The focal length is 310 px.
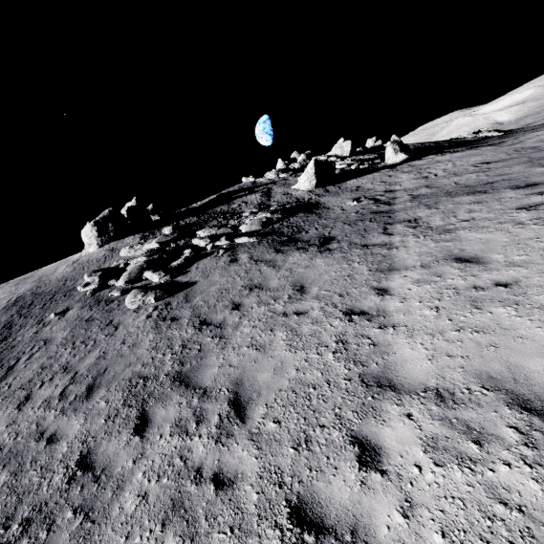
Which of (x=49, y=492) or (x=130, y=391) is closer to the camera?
(x=49, y=492)

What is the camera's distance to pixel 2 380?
28.8ft

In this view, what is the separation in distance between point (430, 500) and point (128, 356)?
7.45 metres

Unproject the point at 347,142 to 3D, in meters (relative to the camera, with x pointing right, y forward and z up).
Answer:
(9.25, 38.37, 15.77)

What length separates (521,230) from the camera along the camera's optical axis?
7.25 metres

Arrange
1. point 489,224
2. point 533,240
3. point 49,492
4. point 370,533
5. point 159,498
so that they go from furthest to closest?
1. point 489,224
2. point 533,240
3. point 49,492
4. point 159,498
5. point 370,533

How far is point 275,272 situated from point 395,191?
9.58 meters

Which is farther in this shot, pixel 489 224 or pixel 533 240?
pixel 489 224

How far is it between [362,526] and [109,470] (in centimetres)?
409

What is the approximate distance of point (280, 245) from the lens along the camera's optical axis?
43.3ft

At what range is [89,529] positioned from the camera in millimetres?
4071

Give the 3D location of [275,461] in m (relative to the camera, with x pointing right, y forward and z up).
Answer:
(0.05, 4.09, -2.60)

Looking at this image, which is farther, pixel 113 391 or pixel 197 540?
pixel 113 391

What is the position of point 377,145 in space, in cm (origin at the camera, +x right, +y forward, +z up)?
(1685, 5021, 2014)

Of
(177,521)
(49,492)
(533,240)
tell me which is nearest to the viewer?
(177,521)

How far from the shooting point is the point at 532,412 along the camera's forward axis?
3.40 metres

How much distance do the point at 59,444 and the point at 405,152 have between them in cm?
2973

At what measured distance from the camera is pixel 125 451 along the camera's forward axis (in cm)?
516

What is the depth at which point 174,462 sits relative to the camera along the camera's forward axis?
465 centimetres

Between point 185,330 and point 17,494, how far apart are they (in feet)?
15.0

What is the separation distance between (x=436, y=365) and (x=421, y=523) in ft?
7.21

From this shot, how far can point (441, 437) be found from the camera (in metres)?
3.58

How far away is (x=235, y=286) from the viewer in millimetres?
10471
